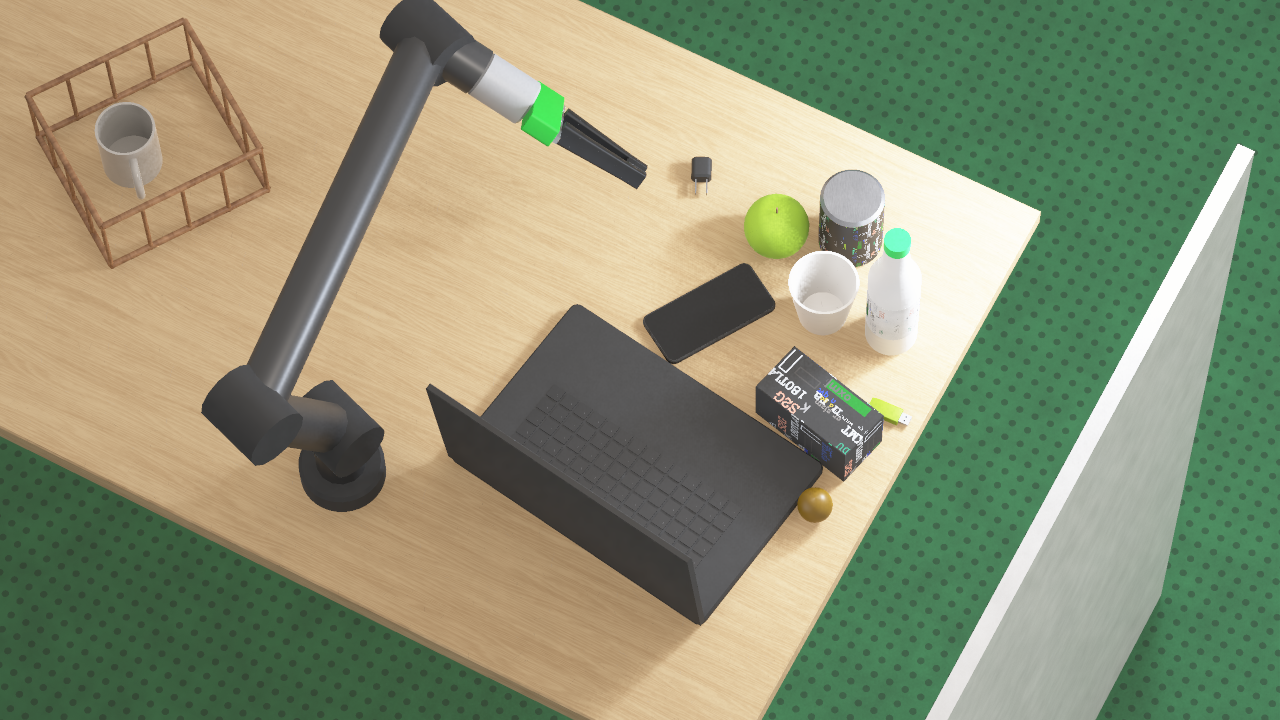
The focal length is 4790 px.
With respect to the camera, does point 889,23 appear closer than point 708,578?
No

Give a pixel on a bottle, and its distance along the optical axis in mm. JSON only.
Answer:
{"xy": [893, 296], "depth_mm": 5337}

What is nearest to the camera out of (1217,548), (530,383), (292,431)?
(292,431)

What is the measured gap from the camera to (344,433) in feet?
17.256

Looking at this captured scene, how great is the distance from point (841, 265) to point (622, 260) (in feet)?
0.859

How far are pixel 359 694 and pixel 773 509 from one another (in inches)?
42.31

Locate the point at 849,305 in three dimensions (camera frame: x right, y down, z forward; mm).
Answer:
(237, -62, 5411)

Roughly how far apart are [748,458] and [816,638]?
94.1 centimetres

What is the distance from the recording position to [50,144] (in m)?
5.527

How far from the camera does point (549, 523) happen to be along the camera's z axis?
17.617 feet

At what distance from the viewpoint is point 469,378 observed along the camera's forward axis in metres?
5.462

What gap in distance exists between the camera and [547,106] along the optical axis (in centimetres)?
542.6

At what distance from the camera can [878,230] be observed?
5.460m

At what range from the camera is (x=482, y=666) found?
531.2 centimetres

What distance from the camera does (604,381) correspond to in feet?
17.864

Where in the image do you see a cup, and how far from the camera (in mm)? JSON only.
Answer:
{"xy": [823, 291], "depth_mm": 5497}

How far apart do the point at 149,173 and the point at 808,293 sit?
0.778 m

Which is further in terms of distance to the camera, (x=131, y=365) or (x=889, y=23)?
(x=889, y=23)

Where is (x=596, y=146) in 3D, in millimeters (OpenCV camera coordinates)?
(-49, -242, 5423)
